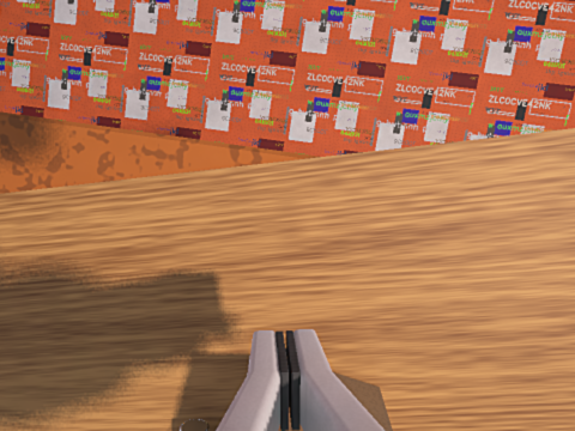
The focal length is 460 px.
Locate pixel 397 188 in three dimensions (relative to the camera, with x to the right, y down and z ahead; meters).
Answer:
(0.049, -0.012, 0.210)

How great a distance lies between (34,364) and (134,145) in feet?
0.419

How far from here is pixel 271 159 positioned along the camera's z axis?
8.30 inches

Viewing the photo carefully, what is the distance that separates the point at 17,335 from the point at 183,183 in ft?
0.397

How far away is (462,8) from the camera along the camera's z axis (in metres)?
1.054

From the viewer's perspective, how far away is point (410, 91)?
1.081 m

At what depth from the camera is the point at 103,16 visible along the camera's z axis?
3.580 feet

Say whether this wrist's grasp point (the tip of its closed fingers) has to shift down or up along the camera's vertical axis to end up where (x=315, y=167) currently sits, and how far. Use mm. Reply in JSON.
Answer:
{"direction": "up", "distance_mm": 69}

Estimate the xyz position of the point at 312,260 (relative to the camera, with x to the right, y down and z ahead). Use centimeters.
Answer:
(1.1, 2.1, 21.5)

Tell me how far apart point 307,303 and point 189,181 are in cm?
8.1

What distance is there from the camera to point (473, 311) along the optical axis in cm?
21.5

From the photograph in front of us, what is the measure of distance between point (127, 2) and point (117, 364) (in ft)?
3.566

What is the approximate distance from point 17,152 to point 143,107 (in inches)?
37.66

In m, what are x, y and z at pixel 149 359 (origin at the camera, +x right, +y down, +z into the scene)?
(-0.070, 0.073, 0.226)

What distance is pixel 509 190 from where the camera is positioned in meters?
0.207

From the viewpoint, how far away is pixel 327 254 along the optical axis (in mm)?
215

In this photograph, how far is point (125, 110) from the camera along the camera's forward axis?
3.666 feet

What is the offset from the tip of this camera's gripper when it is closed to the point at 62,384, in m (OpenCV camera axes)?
(-0.116, 0.042, 0.078)

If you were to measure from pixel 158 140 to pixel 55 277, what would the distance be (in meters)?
0.088

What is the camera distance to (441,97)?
1.080 m
